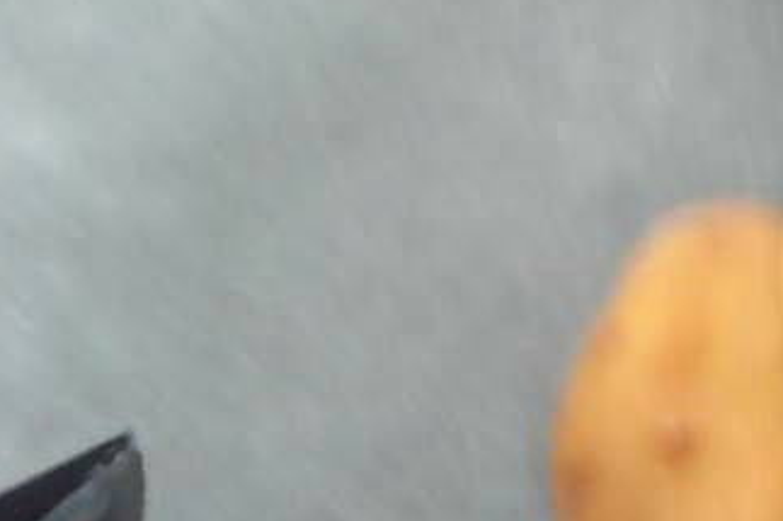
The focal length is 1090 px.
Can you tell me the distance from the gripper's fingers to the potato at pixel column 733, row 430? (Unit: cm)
The separation between the fingertips and the potato at pixel column 733, row 430 measures 5.7 cm.
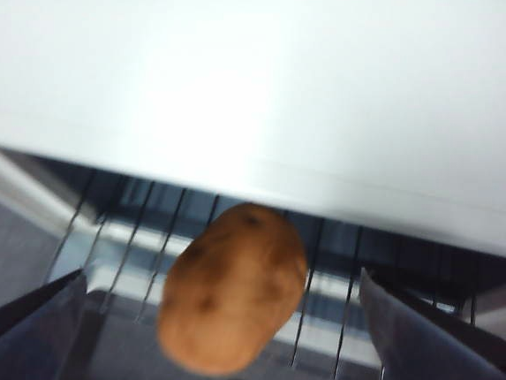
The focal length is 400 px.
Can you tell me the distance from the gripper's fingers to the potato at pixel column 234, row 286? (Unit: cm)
The separation between the fingertips and the potato at pixel column 234, row 286 measures 4.2 cm.
